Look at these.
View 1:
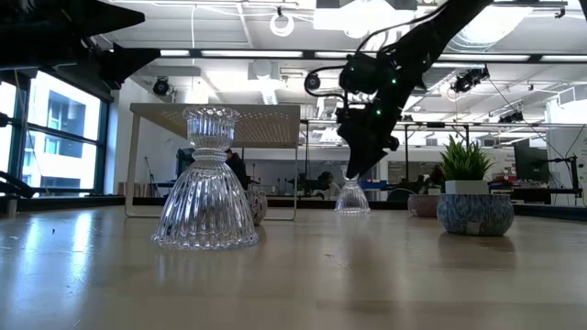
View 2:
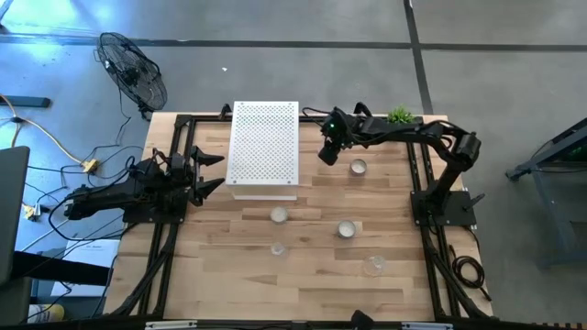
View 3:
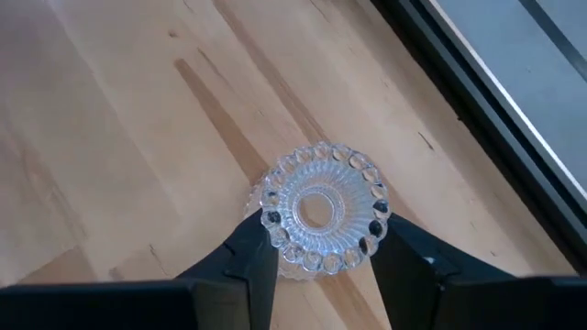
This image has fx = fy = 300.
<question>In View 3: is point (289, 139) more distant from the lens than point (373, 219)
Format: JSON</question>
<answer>{"result": true}</answer>
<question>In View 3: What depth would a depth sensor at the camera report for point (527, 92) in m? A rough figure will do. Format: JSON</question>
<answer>{"result_m": 1.24}</answer>
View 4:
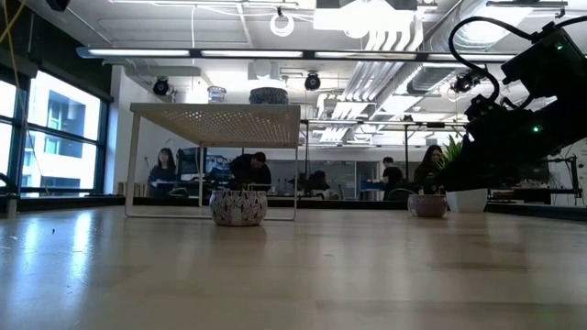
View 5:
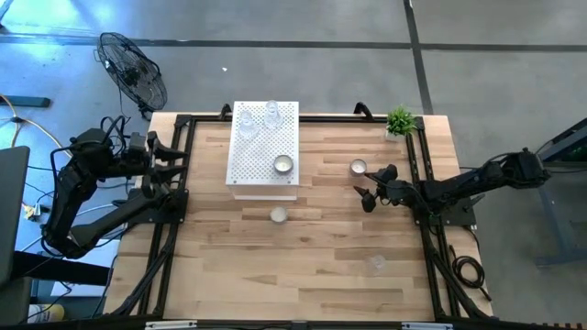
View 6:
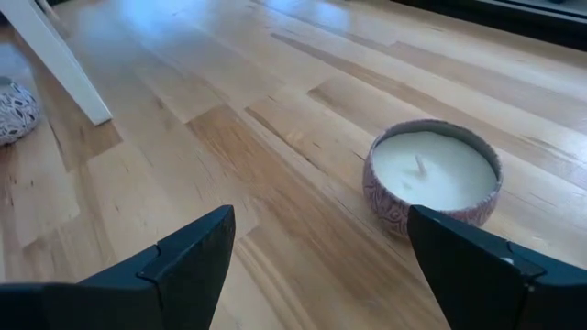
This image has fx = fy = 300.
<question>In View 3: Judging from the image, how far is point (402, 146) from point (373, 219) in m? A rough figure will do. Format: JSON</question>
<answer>{"result_m": 0.11}</answer>
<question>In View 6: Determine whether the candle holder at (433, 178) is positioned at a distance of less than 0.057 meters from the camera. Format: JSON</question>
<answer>{"result": false}</answer>
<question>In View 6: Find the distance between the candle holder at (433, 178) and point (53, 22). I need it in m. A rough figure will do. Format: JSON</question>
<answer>{"result_m": 0.58}</answer>
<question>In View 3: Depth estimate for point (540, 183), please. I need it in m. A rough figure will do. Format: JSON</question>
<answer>{"result_m": 0.18}</answer>
